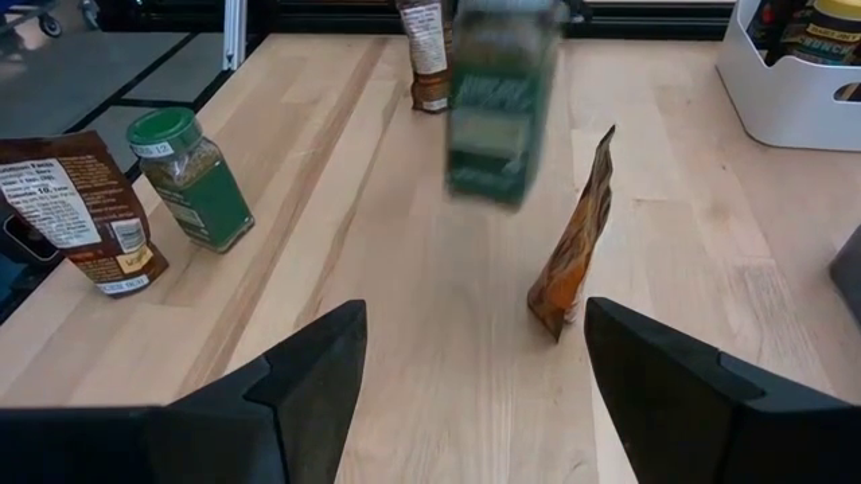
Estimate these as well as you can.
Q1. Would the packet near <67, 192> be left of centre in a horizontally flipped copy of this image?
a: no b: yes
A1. a

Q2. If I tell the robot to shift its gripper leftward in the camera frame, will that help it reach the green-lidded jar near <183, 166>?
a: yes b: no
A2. a

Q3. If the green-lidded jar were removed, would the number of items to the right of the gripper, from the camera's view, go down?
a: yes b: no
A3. b

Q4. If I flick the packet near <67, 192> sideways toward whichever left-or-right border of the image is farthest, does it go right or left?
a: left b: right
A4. b

